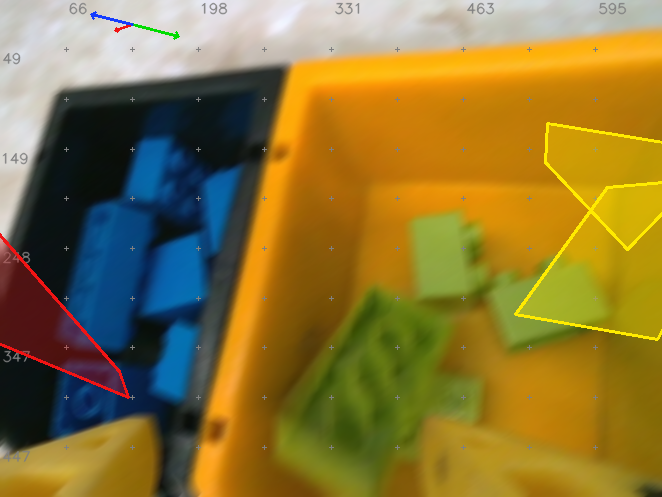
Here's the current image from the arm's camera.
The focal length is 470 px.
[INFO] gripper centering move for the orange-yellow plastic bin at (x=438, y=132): 5.7 centimeters to the right and 4.2 centimeters up
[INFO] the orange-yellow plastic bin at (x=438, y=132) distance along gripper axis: 10.7 centimeters
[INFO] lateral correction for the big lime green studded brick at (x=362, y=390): Right
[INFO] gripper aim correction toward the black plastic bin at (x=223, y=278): 2.0 centimeters to the left and 0.4 centimeters up
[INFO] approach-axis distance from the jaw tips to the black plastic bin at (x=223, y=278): 6.3 centimeters
